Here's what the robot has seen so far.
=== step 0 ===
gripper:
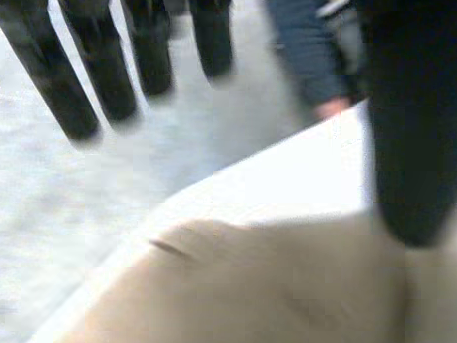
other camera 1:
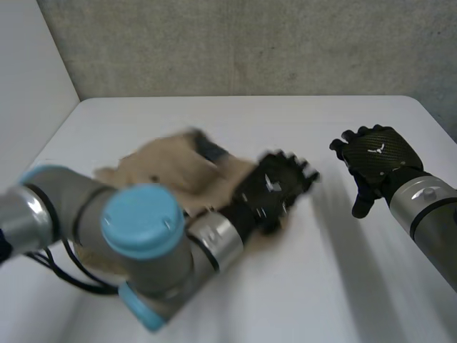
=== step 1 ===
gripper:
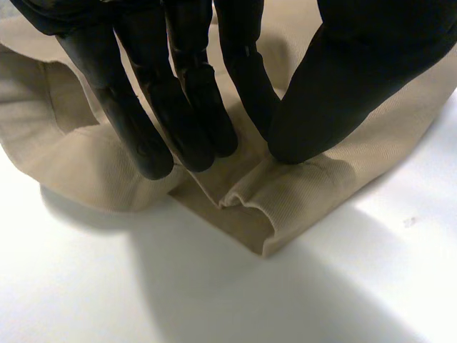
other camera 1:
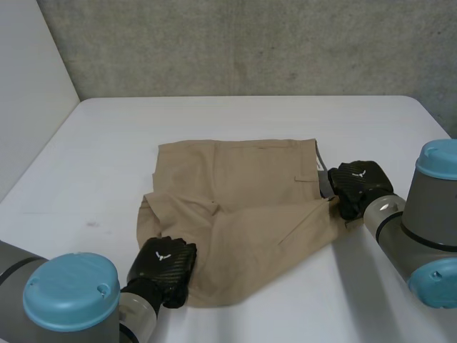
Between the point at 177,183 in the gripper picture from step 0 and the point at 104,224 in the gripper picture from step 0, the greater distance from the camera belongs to the point at 177,183 in the gripper picture from step 0.
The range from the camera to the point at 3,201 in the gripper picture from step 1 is 13.9 inches.
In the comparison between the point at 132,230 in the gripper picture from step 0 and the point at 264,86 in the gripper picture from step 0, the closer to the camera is the point at 132,230 in the gripper picture from step 0.
